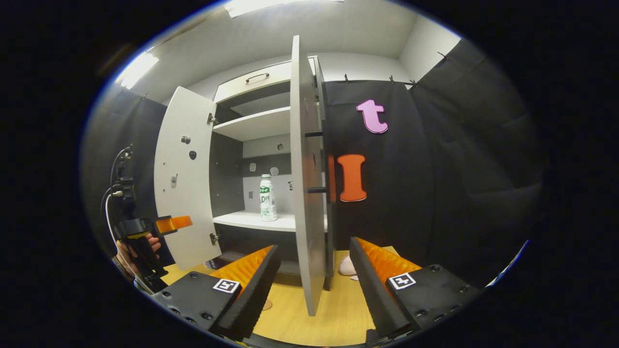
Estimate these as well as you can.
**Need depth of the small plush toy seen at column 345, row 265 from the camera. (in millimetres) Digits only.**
552

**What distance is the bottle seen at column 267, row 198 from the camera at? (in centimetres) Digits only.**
58.8

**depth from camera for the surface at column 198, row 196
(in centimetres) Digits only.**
48.9

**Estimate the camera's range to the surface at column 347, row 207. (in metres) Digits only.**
0.889

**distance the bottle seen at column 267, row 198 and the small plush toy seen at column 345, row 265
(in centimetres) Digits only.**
46.6

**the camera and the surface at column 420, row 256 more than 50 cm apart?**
Yes

